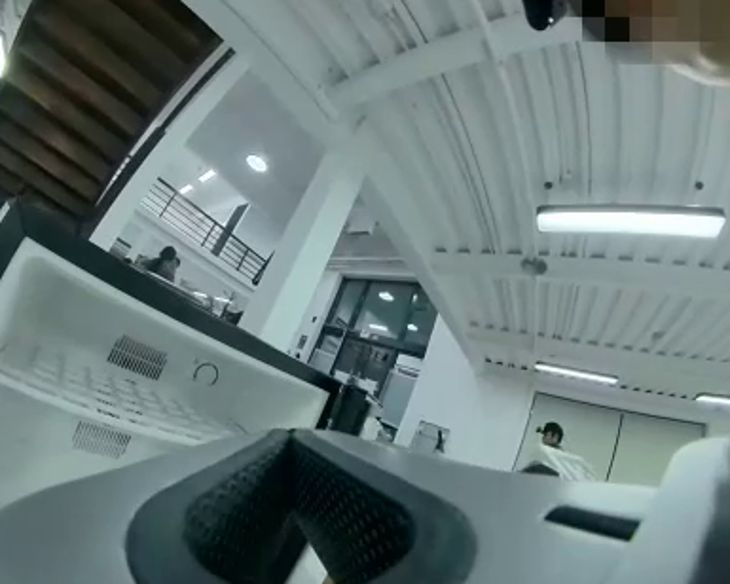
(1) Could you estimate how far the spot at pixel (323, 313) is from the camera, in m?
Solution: Approx. 4.64 m
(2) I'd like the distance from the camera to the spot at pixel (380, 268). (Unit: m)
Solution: Approx. 4.41 m
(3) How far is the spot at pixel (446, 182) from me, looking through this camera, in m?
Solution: Approx. 2.25 m
